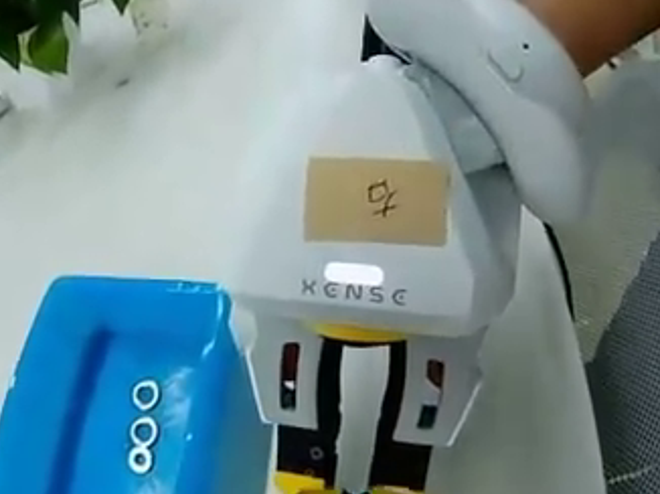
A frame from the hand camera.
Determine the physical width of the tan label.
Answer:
1.5 cm.
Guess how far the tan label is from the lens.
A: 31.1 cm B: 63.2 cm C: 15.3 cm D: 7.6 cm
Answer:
D: 7.6 cm
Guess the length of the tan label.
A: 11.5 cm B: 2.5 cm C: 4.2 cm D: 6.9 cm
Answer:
B: 2.5 cm
